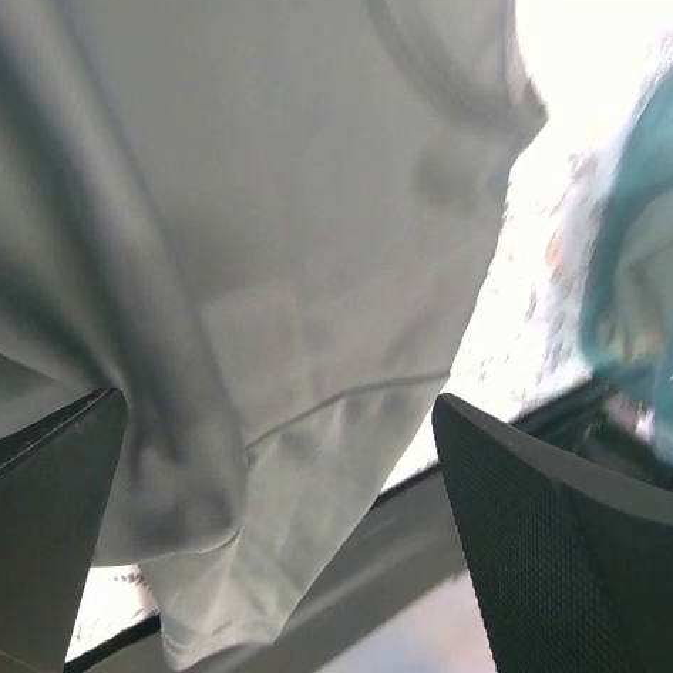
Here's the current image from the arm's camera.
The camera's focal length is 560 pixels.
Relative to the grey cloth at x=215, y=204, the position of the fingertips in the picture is lower.
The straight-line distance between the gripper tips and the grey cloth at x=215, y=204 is 6.5 centimetres.
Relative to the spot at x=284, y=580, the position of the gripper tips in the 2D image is higher.
